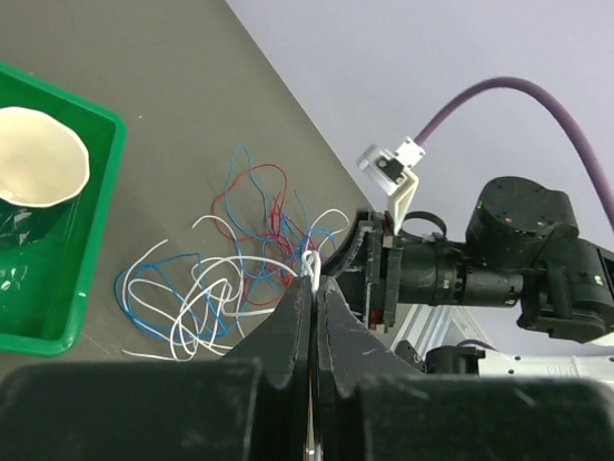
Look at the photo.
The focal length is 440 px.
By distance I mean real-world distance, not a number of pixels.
Euclidean distance the spot at [33, 357] to the spot at [63, 304]:
5.6 centimetres
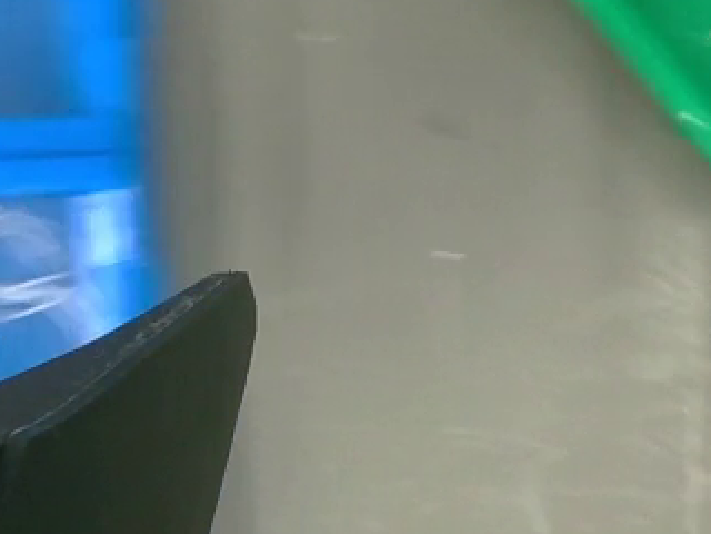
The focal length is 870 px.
Euclidean distance the spot at [494, 399] to the spot at [581, 279]:
6.3 centimetres
